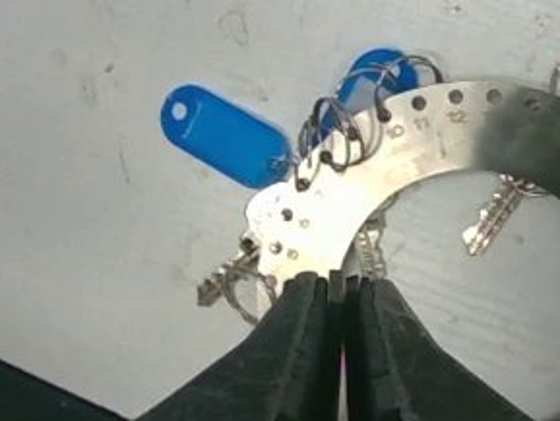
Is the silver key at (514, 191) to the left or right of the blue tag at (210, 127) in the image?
right

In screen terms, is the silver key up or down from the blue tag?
down

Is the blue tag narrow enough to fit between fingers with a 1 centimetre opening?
nope

